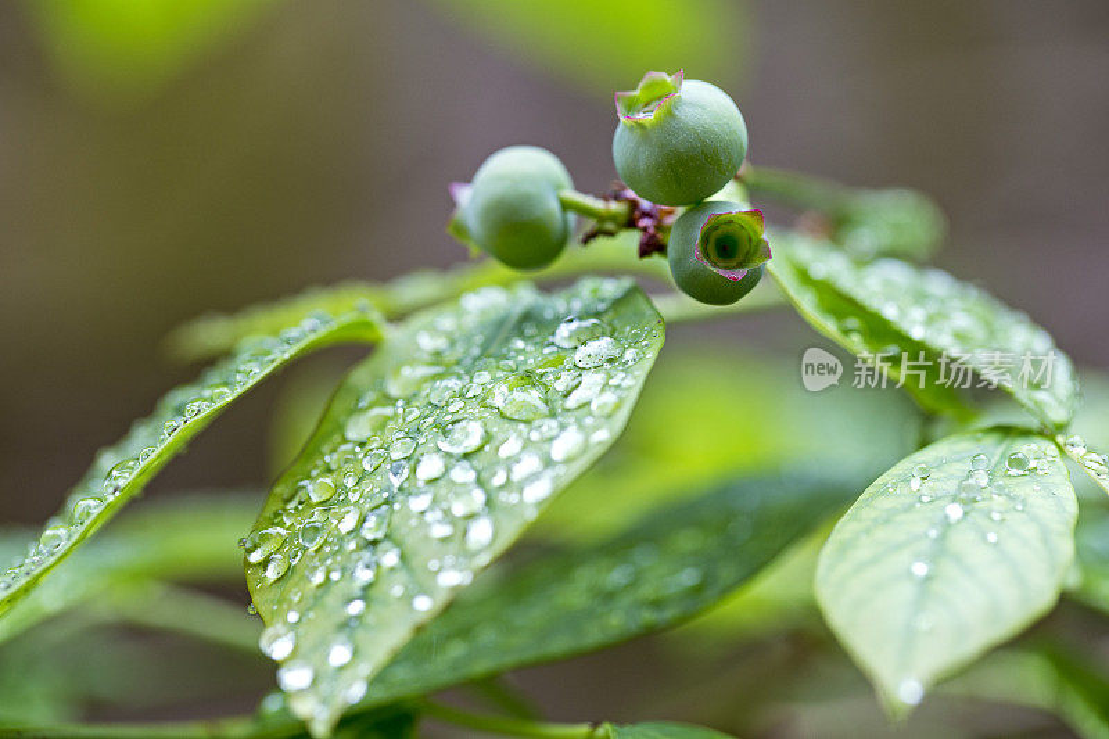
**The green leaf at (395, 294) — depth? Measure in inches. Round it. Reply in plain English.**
The estimated depth of the green leaf at (395, 294) from the camera is 6 in.

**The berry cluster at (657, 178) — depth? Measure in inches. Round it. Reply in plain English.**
The estimated depth of the berry cluster at (657, 178) from the camera is 4 in.

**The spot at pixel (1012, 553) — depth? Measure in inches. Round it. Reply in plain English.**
The estimated depth of the spot at pixel (1012, 553) from the camera is 4 in.

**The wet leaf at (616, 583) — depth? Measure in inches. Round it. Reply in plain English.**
The estimated depth of the wet leaf at (616, 583) from the camera is 5 in.

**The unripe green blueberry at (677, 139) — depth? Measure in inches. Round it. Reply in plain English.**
The estimated depth of the unripe green blueberry at (677, 139) from the camera is 4 in.

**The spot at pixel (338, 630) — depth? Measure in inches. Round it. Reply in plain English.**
The estimated depth of the spot at pixel (338, 630) from the camera is 3 in.

